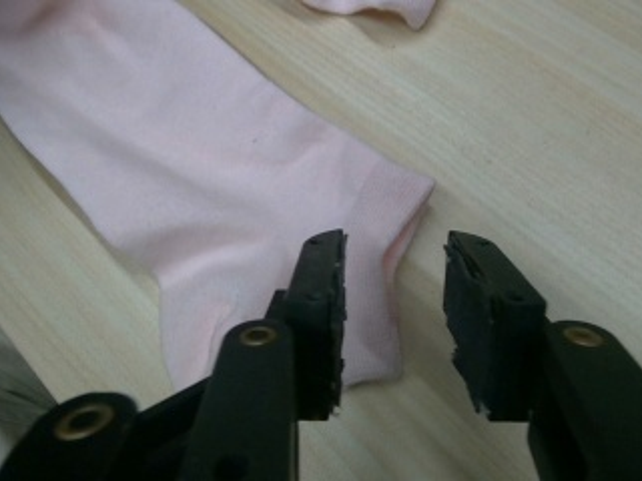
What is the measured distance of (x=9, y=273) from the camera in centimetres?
16.3

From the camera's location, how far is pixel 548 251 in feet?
0.41

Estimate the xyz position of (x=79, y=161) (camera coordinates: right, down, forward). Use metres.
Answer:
(-0.089, -0.029, 0.169)

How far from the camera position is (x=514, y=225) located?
0.421 ft

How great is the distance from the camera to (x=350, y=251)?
120 millimetres

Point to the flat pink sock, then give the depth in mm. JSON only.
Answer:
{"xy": [195, 161], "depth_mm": 156}

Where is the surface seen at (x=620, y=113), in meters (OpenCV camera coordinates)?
(0.095, -0.040, 0.129)

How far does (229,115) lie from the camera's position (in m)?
0.16

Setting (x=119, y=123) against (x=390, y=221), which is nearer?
(x=390, y=221)

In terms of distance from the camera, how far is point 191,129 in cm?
16.2

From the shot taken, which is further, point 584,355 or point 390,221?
point 390,221

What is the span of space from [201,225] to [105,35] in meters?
0.10

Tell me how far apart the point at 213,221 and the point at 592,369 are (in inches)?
4.64

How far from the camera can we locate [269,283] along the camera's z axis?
0.12 m

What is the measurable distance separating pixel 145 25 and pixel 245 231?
105 mm

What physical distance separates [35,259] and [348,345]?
0.384 feet

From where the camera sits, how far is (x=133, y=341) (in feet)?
0.48
